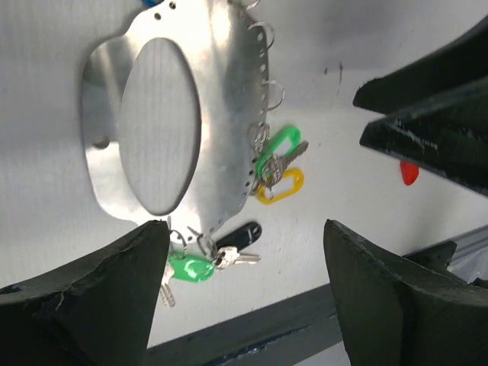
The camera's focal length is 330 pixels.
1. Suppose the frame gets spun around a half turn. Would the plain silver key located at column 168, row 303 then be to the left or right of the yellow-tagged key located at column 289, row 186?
Right.
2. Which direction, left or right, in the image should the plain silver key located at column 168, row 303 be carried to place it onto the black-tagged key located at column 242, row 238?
Right.
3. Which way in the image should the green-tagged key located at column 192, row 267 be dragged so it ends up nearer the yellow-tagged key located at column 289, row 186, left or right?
Right.
